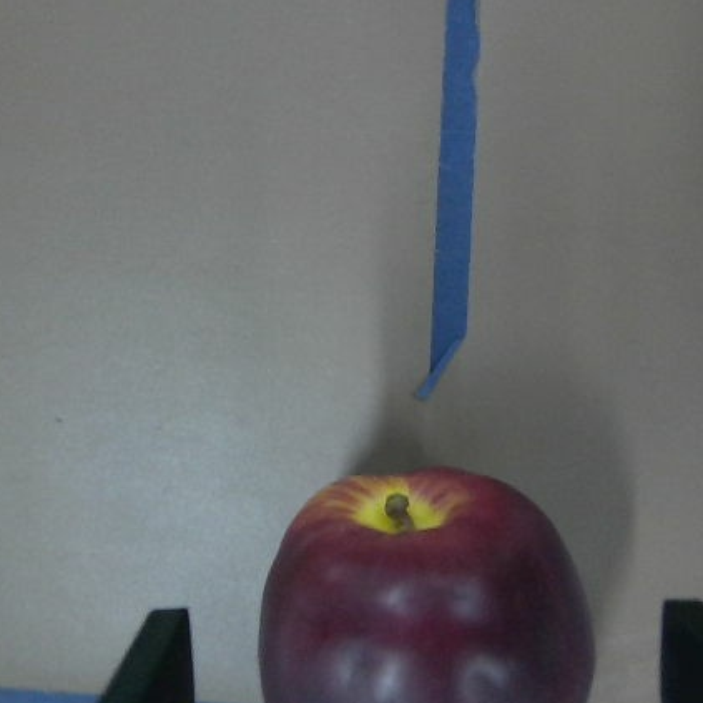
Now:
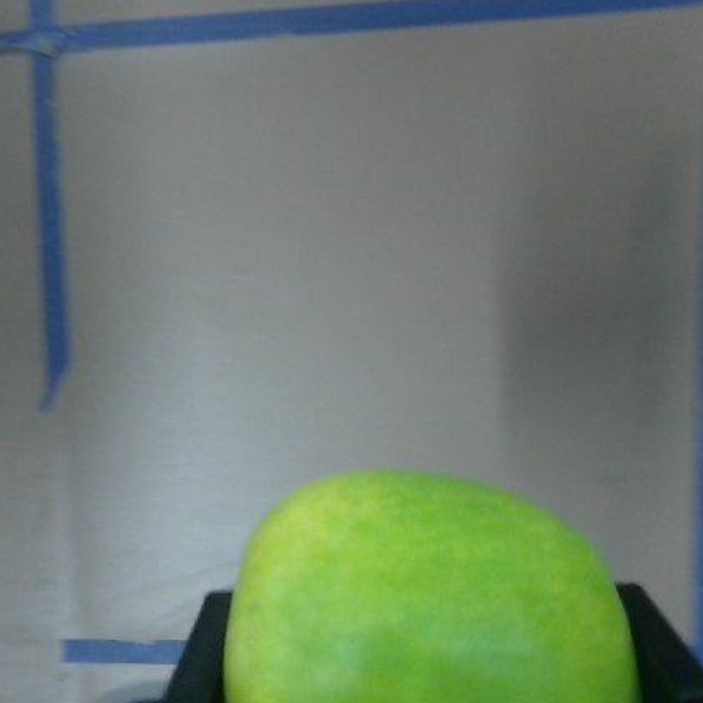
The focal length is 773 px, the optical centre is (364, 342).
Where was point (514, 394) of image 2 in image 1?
out of view
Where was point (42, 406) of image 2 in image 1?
[415, 391]
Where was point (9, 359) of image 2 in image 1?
[375, 324]
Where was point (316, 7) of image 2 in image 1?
out of view
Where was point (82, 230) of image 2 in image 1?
[503, 153]
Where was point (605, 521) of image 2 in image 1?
out of view
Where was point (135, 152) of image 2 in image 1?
[593, 51]
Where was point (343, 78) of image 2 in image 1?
out of view
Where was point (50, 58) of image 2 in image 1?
out of view
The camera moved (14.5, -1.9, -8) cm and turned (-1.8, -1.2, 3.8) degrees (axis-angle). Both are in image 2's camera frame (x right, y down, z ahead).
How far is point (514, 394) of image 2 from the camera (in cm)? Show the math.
In image 1: out of view, so can't triangulate
Depth by eye ≈ 28.1 cm
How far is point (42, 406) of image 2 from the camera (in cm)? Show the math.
In image 1: (415, 391)
Lens distortion: small
Corrected for the turn = (415, 391) rotated by (1.8, 1.2, -3.8) degrees = (434, 363)
Disparity in x = 434 - 42 = 392 px
Pixels from centre = 434 - 364 = 70 px
Depth = (focal length · move right - pixels from centre · move ahead) / disparity = (773 · 14.5 - 70 · (-8)) / 392 = (11208.5 - (-560)) / 392 = 11768.5 / 392 = 30.0 cm
